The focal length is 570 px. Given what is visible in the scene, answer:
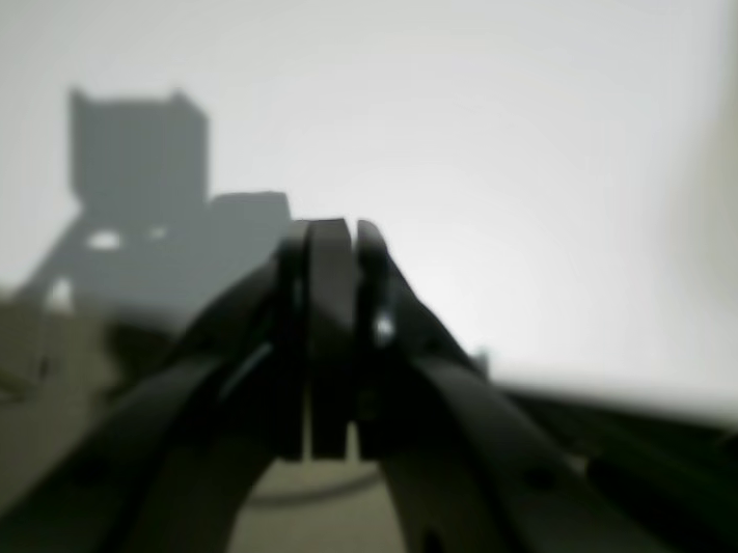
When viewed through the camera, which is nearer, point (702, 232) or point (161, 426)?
point (161, 426)

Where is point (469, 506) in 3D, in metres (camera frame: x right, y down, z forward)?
(0.012, 0.027, 0.066)

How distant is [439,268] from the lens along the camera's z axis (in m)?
0.184

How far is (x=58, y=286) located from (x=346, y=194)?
9.7 centimetres

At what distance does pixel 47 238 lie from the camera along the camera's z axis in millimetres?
175

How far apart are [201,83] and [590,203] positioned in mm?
130

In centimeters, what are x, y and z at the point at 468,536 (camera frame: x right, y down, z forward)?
(1.2, 3.1, 6.7)

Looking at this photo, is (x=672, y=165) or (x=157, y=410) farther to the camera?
(x=672, y=165)

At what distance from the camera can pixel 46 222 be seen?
175mm

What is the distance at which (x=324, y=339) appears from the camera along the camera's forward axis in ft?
0.319

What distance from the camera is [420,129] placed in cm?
18.4

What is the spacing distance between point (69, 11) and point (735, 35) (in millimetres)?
213

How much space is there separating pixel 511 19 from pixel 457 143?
0.043 m

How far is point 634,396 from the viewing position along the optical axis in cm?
19.1

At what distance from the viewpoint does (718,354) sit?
19.0 cm

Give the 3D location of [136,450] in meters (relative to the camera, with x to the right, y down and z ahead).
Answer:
(-0.027, 0.020, 0.063)

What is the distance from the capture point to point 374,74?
0.600 ft

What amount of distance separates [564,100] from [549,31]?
0.073ft

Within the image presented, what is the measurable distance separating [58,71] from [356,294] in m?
0.141

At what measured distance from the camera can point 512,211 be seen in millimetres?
186

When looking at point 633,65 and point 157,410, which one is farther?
point 633,65
